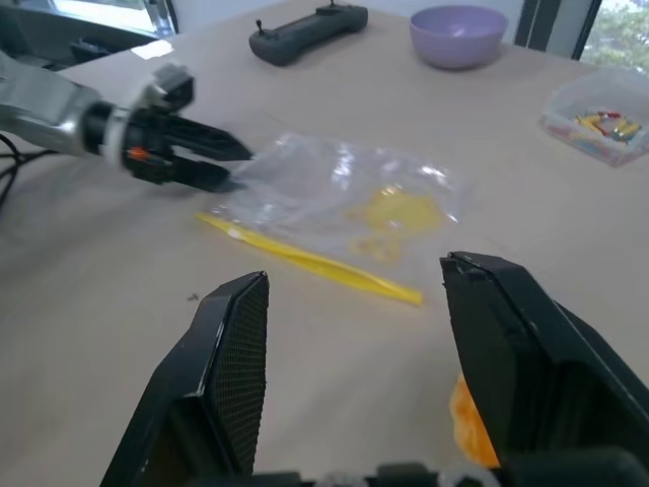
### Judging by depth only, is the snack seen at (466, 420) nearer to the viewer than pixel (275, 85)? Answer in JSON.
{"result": true}

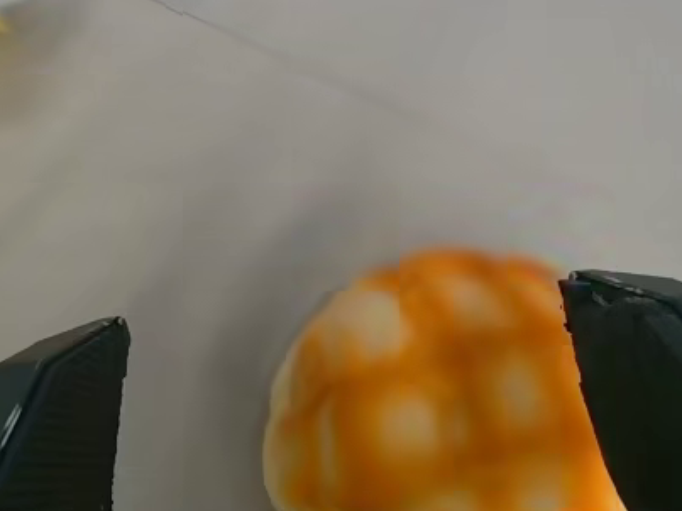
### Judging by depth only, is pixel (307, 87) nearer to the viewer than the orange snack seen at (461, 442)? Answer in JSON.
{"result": false}

